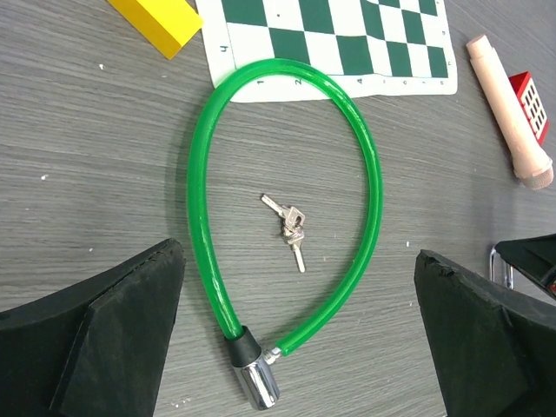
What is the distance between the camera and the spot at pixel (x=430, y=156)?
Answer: 41.2 cm
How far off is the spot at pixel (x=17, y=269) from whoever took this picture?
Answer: 20.3 cm
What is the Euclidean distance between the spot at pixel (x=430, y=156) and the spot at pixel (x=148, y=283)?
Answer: 37.4 cm
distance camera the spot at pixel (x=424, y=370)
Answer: 38.3 cm
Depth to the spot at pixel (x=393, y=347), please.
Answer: 35.8 cm
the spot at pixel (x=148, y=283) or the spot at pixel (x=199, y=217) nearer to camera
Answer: The spot at pixel (x=148, y=283)
